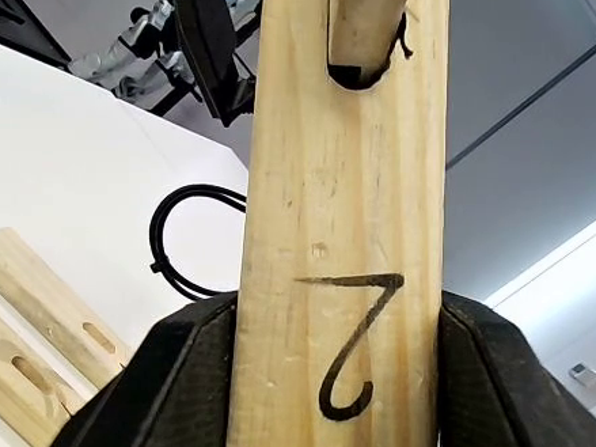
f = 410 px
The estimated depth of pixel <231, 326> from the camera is 8.5 cm.
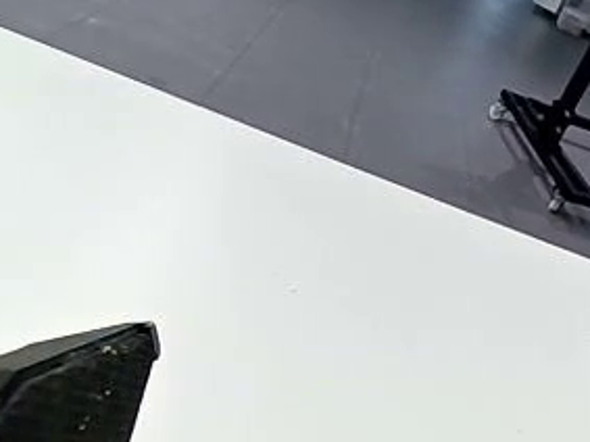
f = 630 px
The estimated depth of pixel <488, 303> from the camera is 40.1 cm.
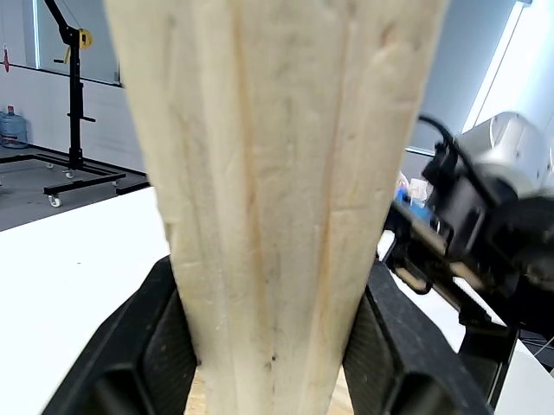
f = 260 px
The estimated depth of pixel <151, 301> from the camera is 6.1 cm.
